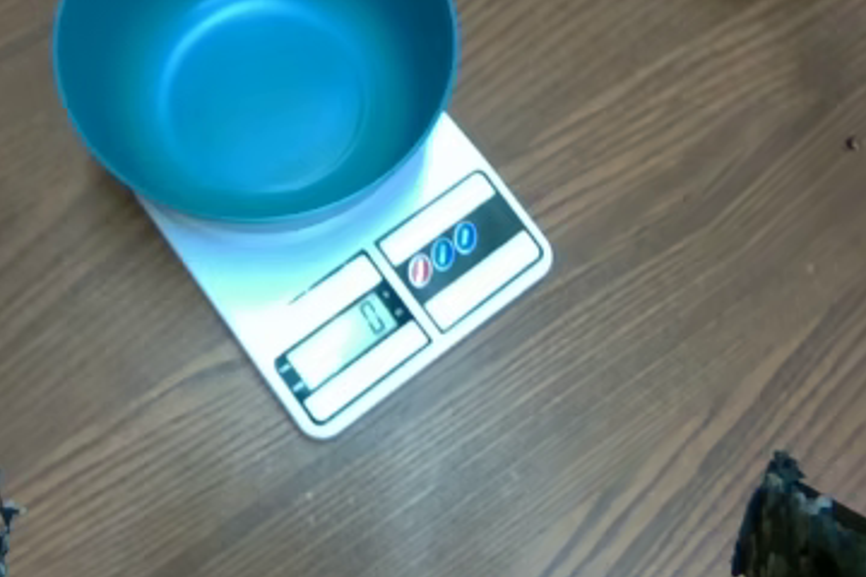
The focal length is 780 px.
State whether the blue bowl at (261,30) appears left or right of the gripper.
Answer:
left
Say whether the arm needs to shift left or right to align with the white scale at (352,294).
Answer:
left
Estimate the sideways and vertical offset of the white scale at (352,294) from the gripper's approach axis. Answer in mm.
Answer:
left 12mm and down 118mm
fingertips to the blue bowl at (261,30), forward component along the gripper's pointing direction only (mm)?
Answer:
328mm
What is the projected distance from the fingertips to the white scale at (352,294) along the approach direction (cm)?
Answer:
25.4cm
